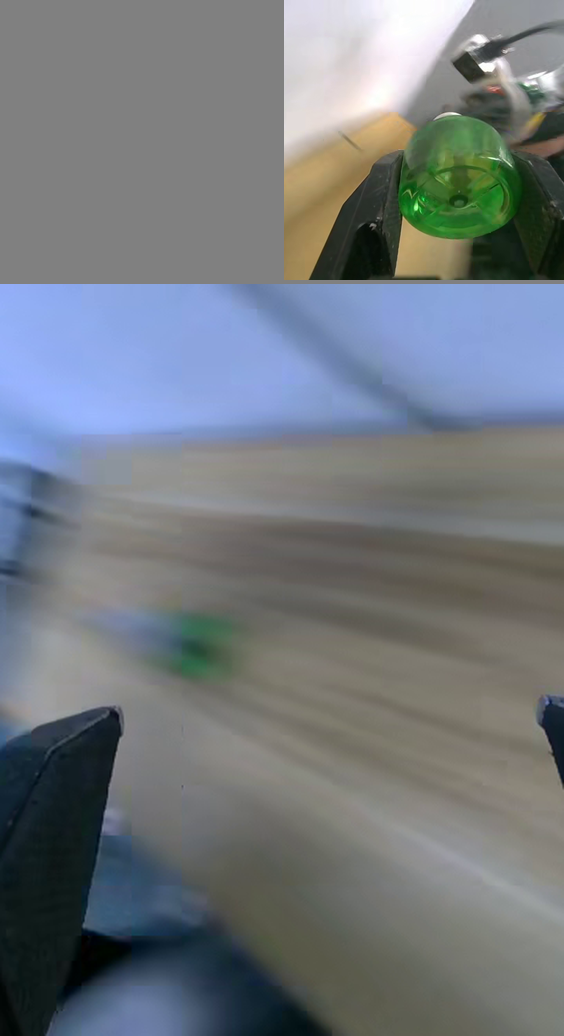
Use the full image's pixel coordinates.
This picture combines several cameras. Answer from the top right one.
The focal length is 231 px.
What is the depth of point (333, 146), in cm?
38.5
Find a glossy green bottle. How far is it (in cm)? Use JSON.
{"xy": [454, 178], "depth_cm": 7.2}
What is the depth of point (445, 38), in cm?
56.9
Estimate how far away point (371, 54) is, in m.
0.319
